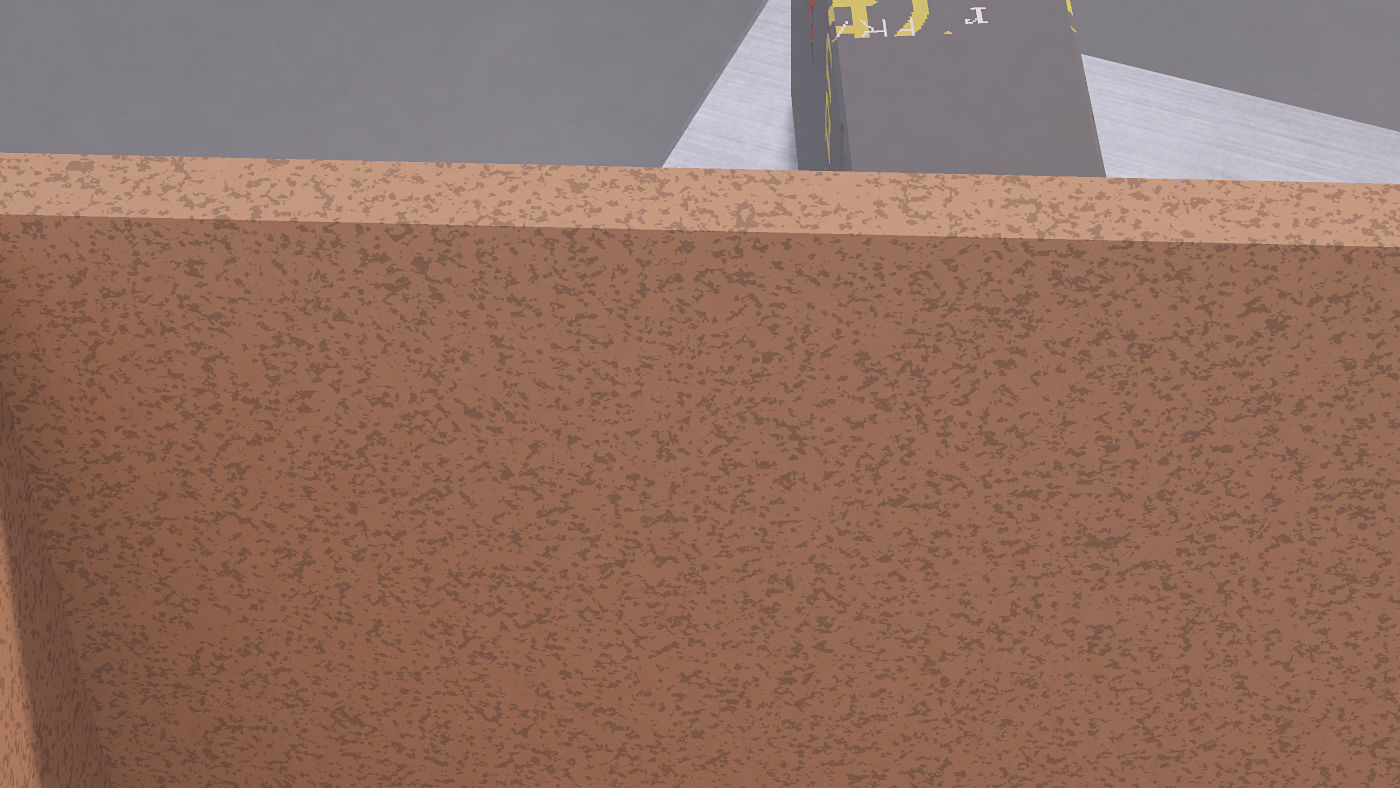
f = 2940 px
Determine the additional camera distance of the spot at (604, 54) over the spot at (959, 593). Taking the spot at (959, 593) as the reference, the spot at (604, 54) is farther away by 145.9 cm.
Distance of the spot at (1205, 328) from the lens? In camera coordinates, the spot at (1205, 328) has a depth of 30.9 cm.
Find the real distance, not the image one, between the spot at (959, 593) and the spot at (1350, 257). From the spot at (959, 593) to the spot at (1350, 257) it is 6.7 cm.
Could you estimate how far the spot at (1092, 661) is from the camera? From the lens, the spot at (1092, 661) is about 35.0 cm away.
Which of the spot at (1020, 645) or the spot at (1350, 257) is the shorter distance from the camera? Measured from the camera, the closer of the spot at (1020, 645) and the spot at (1350, 257) is the spot at (1350, 257).
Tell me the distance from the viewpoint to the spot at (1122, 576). The estimated depth of the spot at (1122, 576) from the camera is 33.8 cm.
